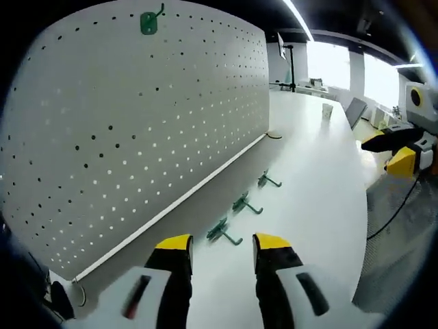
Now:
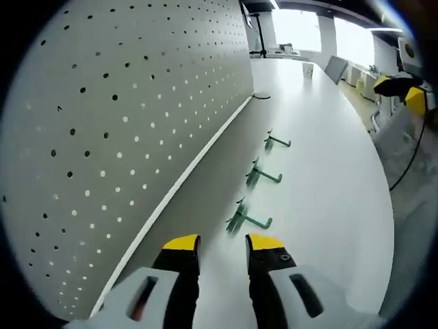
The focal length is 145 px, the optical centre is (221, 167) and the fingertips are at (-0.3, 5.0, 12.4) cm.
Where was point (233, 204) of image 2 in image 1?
[216, 221]
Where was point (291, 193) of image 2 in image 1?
[266, 224]
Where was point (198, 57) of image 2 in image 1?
[216, 89]
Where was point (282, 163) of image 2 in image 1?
[268, 200]
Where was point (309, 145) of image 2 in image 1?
[298, 188]
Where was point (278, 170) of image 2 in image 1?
[262, 204]
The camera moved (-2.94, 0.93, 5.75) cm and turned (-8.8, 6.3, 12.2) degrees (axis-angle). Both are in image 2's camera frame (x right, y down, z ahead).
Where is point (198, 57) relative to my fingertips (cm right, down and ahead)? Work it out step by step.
Same point in image 1: (216, 89)
Lens distortion: too large to triangulate
Depth by eye ≈ 17.2 cm
Right of the camera ≈ -3.5 cm
Down from the camera ≈ -16.6 cm
Offset = (right, down, depth) - fingertips = (-3.5, -16.6, 17.2) - (-0.3, 5.0, 12.4) = (-3.2, -21.6, 4.8) cm
Would closing now pinch that exact spot? no
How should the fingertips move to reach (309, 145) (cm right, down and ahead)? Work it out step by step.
Same point in image 1: (298, 188)
Lens distortion: too large to triangulate
Depth by eye ≈ 21.8 cm
Right of the camera ≈ 15.5 cm
Down from the camera ≈ -3.8 cm
Offset = (right, down, depth) - fingertips = (15.5, -3.8, 21.8) - (-0.3, 5.0, 12.4) = (15.8, -8.8, 9.4) cm
Would closing now pinch that exact spot? no
